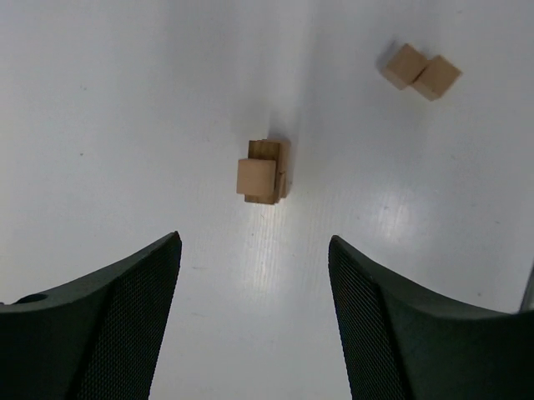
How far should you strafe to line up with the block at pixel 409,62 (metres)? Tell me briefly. Laterally, the block at pixel 409,62 lies away from the gripper tips by 0.144 metres right.
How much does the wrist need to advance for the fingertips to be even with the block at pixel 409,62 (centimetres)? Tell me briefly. The approach depth from the fingertips to the block at pixel 409,62 is about 22.9 centimetres.
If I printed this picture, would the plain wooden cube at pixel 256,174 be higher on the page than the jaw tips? Yes.
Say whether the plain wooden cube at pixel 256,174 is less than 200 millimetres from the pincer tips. yes
